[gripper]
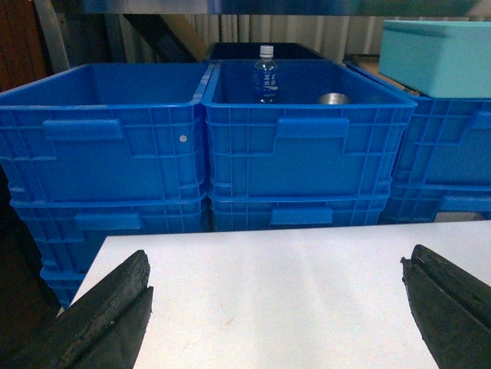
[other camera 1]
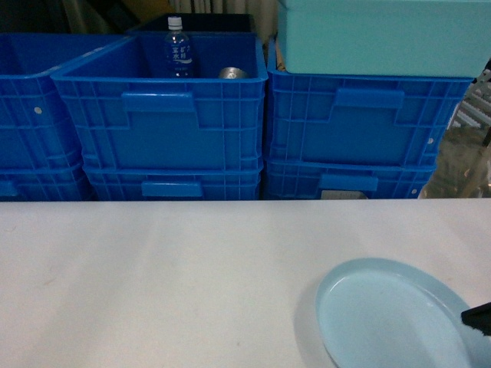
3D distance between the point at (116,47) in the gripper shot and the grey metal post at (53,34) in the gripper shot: 26 centimeters
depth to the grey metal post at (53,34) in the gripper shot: 76 centimeters
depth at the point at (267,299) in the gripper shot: 41 centimeters
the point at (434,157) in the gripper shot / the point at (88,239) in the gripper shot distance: 62 centimeters
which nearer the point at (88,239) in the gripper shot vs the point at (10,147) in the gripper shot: The point at (10,147) in the gripper shot
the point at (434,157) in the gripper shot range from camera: 54 centimeters
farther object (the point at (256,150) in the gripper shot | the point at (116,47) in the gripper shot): The point at (116,47) in the gripper shot
